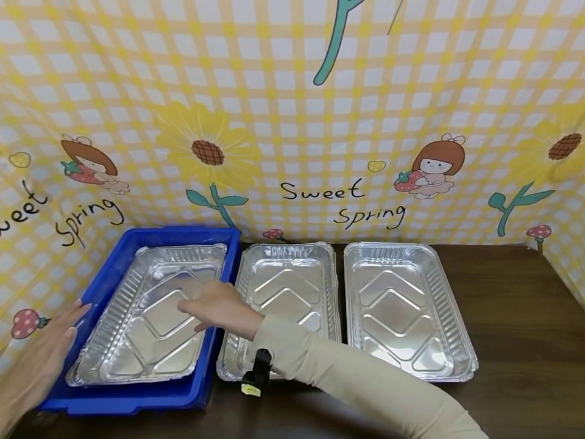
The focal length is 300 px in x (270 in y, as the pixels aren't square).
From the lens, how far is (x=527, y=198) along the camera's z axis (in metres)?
0.586

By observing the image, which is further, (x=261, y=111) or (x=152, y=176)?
(x=152, y=176)

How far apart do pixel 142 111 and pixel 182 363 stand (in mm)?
470

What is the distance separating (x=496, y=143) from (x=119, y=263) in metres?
0.757

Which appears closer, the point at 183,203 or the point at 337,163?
the point at 337,163

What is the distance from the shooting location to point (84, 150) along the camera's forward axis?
538 mm

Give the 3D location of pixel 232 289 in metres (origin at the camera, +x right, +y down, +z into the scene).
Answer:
(-0.082, 0.107, 0.417)

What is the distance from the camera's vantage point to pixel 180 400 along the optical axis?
1.325 ft

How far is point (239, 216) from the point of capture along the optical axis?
0.673 meters

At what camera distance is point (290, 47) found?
361 millimetres

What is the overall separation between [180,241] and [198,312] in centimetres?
39.4

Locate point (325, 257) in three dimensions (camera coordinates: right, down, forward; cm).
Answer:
(7.5, 9.5, 66.3)

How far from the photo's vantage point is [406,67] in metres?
0.389

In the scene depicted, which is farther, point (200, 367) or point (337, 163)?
point (337, 163)

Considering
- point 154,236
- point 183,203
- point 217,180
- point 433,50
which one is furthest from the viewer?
point 154,236

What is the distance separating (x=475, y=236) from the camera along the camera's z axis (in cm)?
68.9

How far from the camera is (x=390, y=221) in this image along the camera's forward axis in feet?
2.168

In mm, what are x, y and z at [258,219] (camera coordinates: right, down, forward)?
(-74, -1, 657)

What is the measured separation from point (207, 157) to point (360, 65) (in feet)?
0.972

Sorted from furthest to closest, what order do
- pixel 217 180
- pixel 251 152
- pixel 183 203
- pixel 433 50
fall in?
pixel 183 203, pixel 217 180, pixel 251 152, pixel 433 50

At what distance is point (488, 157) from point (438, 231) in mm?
235

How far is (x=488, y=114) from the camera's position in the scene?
446 mm

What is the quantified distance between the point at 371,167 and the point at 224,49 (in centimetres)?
29.5
